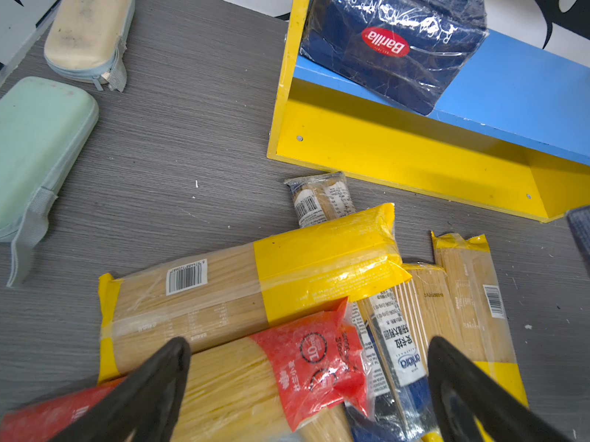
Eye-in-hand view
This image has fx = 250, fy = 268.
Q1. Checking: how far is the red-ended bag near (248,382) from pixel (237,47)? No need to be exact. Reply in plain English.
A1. The distance is about 46 cm.

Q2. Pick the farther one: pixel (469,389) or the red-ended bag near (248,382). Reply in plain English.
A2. The red-ended bag near (248,382) is the more distant one.

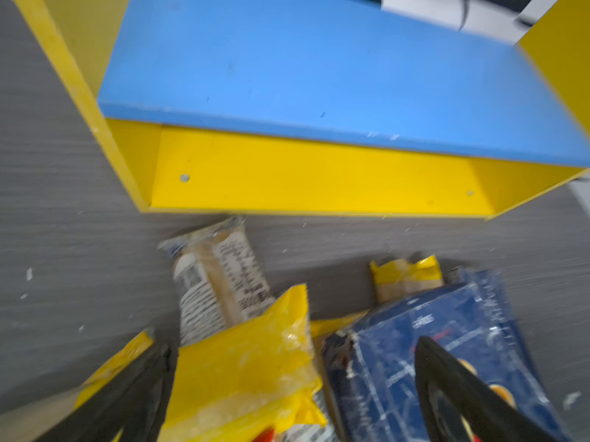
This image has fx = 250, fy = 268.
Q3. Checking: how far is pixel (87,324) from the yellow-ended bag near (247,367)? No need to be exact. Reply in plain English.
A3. The distance is about 16 cm.

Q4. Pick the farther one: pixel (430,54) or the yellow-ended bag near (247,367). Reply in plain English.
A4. Pixel (430,54) is the more distant one.

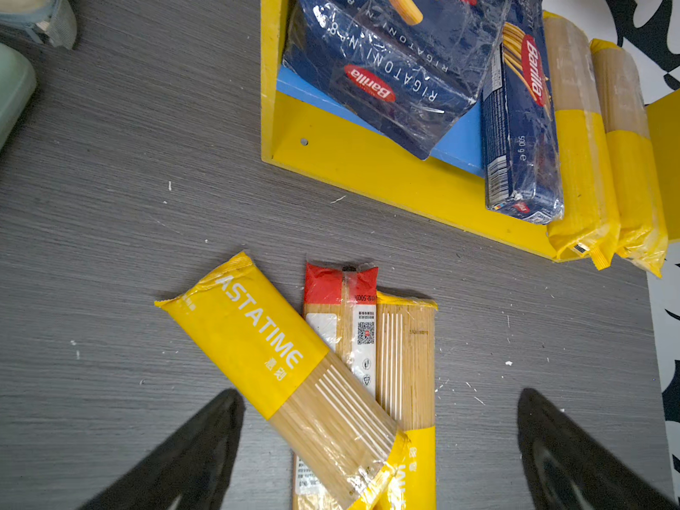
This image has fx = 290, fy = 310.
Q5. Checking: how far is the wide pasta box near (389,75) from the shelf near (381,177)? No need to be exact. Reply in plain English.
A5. The distance is about 21 cm.

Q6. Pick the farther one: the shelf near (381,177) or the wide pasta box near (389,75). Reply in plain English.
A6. The shelf is the more distant one.

